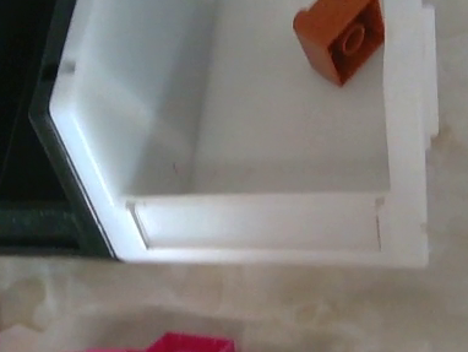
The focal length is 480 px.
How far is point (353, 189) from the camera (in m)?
0.203
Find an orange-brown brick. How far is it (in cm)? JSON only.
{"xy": [339, 32], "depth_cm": 19.0}
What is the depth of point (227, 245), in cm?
17.5
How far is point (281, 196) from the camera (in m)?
0.163
